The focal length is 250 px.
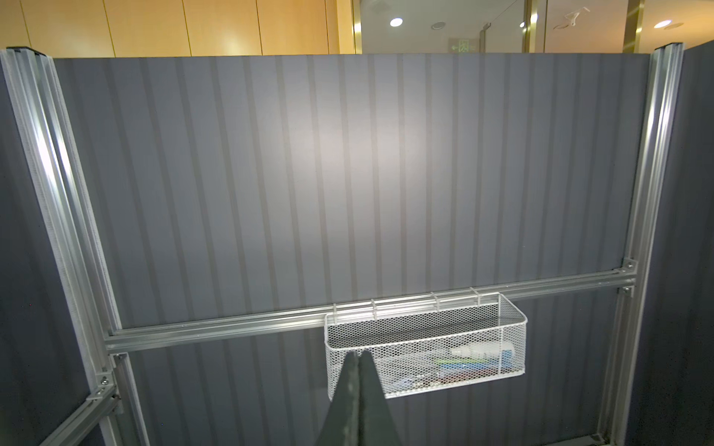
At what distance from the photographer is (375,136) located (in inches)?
19.54

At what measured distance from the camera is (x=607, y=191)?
0.593 metres

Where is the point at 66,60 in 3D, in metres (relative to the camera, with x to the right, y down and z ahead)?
(-0.479, -0.251, 0.411)

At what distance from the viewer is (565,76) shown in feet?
1.723

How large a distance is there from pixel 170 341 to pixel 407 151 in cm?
59.6

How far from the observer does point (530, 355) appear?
652 mm

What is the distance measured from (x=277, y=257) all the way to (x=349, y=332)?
21.5 centimetres

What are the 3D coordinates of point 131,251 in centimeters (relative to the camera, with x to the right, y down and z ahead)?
(-43.3, 5.0, 48.0)

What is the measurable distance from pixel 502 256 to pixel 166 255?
720mm

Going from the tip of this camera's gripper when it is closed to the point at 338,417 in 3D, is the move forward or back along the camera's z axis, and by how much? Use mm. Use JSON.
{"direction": "back", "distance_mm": 29}

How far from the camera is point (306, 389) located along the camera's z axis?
1.906 ft

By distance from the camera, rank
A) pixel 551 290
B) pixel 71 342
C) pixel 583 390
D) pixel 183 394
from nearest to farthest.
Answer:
pixel 71 342 < pixel 183 394 < pixel 551 290 < pixel 583 390

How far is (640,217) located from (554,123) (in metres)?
0.322

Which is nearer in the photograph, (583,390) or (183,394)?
(183,394)

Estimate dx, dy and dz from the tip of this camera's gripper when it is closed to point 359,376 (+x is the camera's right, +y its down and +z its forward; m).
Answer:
(0.001, -0.006, -0.015)

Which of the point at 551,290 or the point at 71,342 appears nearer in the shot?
the point at 71,342

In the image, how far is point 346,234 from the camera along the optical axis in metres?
0.527

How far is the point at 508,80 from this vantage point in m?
0.509

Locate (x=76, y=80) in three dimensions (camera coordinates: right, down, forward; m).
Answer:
(-0.470, -0.224, 0.418)

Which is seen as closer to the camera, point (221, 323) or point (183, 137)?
point (183, 137)

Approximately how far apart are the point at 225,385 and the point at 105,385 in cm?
21.1

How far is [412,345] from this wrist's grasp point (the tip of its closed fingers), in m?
0.399

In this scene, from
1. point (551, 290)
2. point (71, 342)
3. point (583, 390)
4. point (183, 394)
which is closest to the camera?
point (71, 342)

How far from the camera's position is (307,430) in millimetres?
601

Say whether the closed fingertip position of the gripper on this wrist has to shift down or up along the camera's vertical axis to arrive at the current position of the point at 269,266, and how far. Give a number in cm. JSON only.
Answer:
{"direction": "down", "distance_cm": 3.3}

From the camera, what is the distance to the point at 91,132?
43.5 centimetres

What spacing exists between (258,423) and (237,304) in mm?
280
